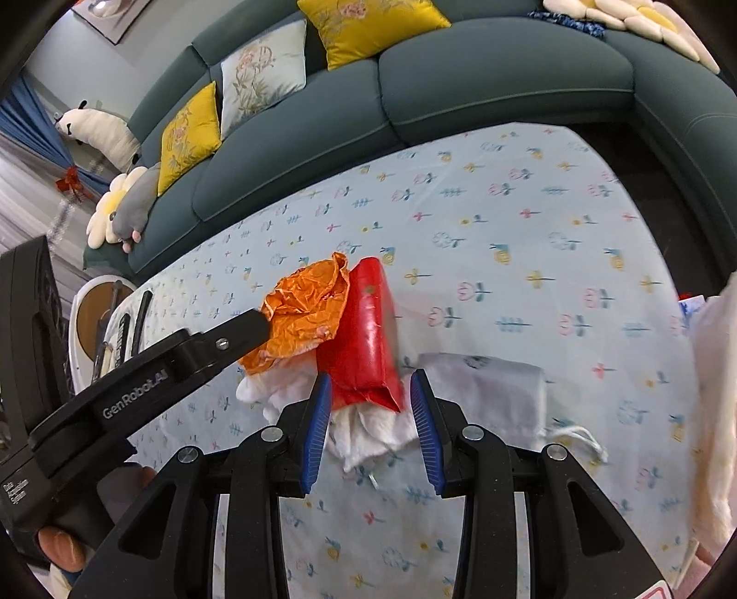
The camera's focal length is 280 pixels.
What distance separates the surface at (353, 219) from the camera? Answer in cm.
29 cm

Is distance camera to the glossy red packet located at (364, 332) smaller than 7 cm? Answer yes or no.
no

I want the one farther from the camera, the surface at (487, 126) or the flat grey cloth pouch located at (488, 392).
the surface at (487, 126)

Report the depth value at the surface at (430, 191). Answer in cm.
26 cm

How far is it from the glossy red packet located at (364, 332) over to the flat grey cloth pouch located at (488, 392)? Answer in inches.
3 in

